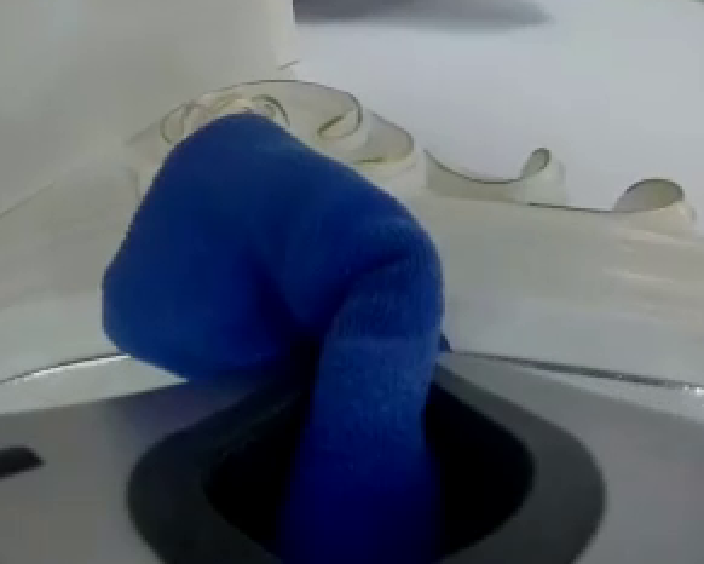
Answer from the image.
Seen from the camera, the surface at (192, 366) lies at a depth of 12 centimeters.
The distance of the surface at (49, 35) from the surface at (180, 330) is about 21 centimeters.
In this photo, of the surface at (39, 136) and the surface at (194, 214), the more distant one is the surface at (39, 136).
